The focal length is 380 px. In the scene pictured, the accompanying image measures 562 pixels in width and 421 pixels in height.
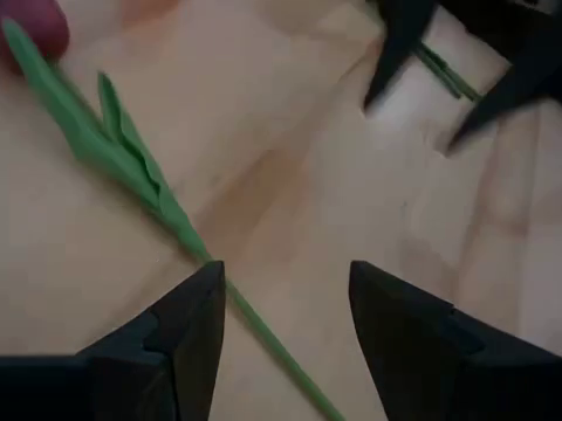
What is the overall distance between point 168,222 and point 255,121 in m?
0.093

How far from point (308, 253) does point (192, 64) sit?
13.6cm

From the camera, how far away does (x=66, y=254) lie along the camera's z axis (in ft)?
0.490

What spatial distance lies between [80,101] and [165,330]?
0.166 meters

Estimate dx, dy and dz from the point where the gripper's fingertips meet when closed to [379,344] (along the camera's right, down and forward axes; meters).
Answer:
(0.020, 0.010, -0.023)

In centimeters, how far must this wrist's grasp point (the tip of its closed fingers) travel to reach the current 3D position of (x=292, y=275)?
8.3

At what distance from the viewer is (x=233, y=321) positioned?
0.168 meters

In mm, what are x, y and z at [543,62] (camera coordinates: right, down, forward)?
(106, -60, 160)

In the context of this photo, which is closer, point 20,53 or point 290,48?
point 20,53

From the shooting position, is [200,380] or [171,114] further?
[171,114]

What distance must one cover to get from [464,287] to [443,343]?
201mm

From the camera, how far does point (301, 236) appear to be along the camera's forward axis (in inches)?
8.13

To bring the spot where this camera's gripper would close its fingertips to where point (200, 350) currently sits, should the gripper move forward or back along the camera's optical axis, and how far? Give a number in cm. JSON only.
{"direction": "back", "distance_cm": 3.4}

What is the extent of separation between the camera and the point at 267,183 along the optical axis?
0.214 meters

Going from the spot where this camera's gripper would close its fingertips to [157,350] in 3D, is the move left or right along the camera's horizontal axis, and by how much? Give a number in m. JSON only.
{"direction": "left", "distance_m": 0.022}

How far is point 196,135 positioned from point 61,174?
73mm

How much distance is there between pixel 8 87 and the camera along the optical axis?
17.2cm

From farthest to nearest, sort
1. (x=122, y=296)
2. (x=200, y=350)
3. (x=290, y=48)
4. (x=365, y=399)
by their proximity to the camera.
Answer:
1. (x=290, y=48)
2. (x=365, y=399)
3. (x=122, y=296)
4. (x=200, y=350)

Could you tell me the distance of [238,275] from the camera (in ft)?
0.588

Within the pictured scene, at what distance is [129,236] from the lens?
165 millimetres

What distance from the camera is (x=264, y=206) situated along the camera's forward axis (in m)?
0.205

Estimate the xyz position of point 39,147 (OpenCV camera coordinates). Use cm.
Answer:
(-11.1, -2.9, 16.5)

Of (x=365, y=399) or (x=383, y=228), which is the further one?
(x=383, y=228)

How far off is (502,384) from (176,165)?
17.1 centimetres

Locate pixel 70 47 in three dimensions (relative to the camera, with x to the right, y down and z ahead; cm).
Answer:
(-11.5, -8.9, 19.9)

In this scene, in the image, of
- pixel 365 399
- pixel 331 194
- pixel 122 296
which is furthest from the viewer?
pixel 331 194

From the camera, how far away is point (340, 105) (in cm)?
27.8
